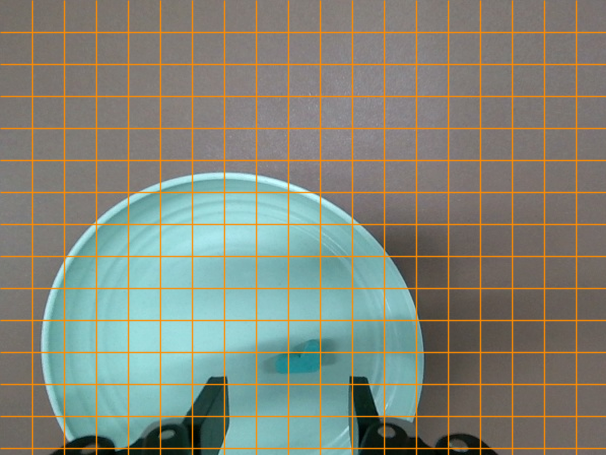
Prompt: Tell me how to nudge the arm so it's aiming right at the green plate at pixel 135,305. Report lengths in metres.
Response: 0.089 left, then 0.025 up

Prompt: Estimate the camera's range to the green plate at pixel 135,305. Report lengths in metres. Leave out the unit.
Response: 0.221

